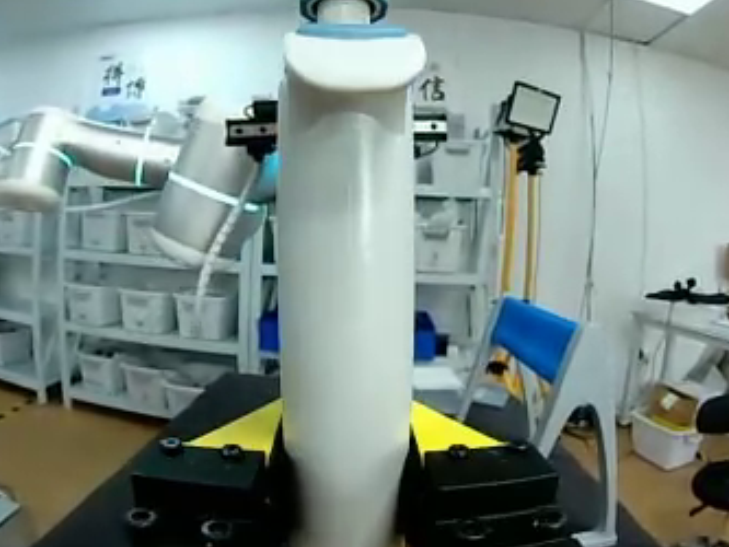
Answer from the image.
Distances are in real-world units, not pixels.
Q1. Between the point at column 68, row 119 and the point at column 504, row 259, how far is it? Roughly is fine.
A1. About 6 ft.

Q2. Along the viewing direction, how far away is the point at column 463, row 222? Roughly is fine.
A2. The camera is 8 ft from the point at column 463, row 222.

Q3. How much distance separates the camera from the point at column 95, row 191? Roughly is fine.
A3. Around 8 ft.

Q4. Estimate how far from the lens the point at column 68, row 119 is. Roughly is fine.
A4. Its depth is about 2 ft.

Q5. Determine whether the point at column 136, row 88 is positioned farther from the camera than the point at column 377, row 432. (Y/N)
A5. Y

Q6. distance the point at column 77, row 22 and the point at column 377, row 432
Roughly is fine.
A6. Roughly 12 ft in a straight line.

